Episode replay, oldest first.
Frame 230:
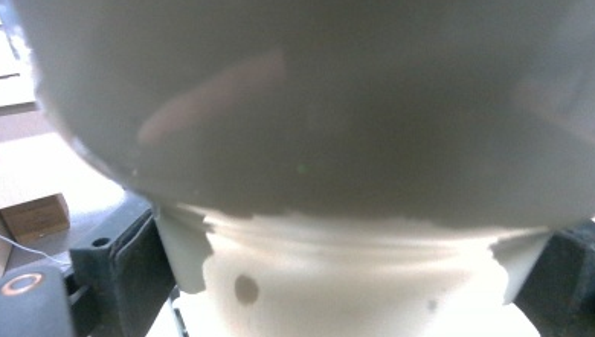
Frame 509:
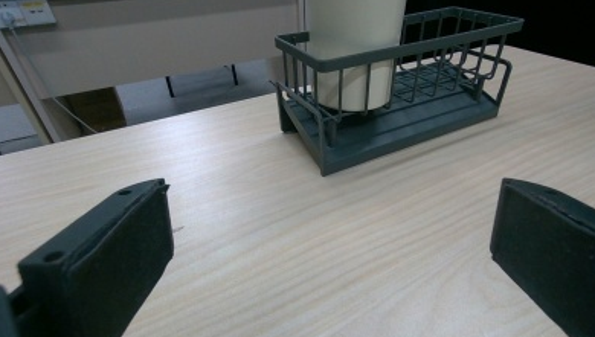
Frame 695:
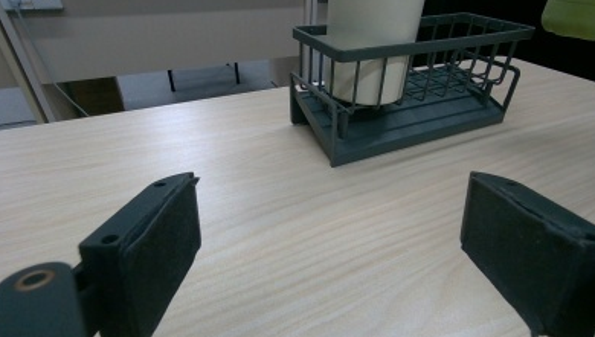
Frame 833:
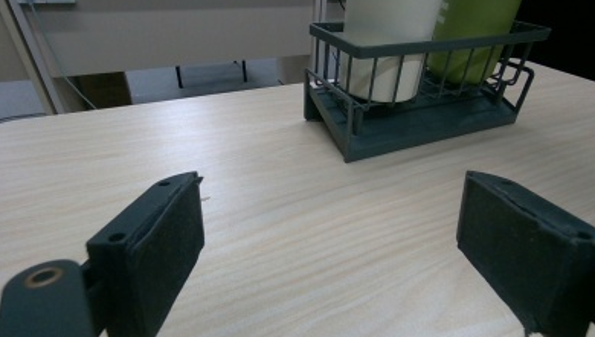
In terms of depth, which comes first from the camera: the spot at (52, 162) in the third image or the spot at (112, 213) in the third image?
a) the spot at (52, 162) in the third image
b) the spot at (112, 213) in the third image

b) the spot at (112, 213) in the third image

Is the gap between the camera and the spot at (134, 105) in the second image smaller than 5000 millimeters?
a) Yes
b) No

a) Yes

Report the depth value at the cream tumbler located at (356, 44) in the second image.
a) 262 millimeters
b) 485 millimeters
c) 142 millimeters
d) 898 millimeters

a) 262 millimeters

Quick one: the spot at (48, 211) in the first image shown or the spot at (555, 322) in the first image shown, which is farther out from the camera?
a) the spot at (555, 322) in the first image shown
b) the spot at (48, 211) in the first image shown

b) the spot at (48, 211) in the first image shown

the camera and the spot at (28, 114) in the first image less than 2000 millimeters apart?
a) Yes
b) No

a) Yes

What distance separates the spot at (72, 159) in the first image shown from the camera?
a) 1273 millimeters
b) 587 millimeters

a) 1273 millimeters

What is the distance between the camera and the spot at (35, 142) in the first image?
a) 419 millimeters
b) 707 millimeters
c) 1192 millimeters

c) 1192 millimeters

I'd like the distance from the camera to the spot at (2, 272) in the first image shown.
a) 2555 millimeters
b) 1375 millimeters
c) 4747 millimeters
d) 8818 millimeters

b) 1375 millimeters

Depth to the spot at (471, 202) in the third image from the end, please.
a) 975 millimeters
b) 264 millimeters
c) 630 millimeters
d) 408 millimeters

b) 264 millimeters

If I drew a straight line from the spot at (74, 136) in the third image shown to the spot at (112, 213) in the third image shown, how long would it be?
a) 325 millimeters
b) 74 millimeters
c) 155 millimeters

c) 155 millimeters

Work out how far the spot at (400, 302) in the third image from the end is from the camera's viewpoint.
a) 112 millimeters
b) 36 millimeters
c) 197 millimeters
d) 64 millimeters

c) 197 millimeters

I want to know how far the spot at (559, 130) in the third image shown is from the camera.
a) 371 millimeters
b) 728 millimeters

a) 371 millimeters

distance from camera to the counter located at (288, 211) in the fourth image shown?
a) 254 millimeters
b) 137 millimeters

a) 254 millimeters

